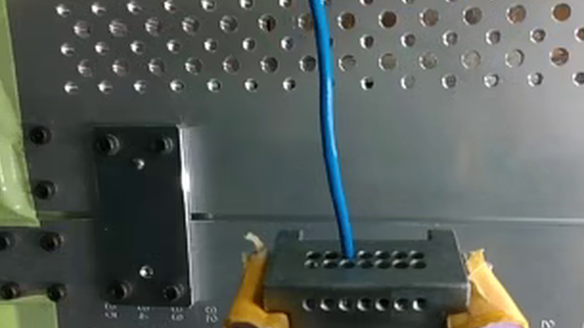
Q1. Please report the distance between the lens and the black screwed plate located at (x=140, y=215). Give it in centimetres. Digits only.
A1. 31.2

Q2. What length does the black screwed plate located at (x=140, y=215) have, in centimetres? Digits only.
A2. 9.6

